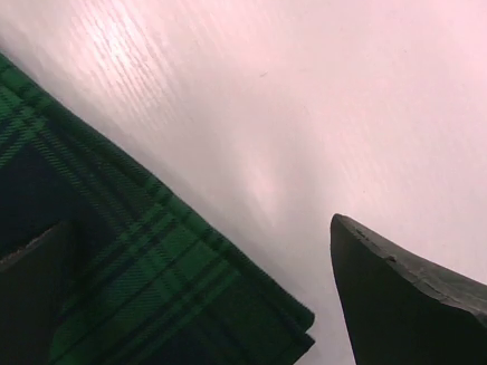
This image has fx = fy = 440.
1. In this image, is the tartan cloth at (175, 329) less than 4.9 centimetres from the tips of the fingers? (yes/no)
Yes.
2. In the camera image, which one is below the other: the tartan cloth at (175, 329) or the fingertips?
The tartan cloth at (175, 329).
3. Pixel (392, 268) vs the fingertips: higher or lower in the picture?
Lower.
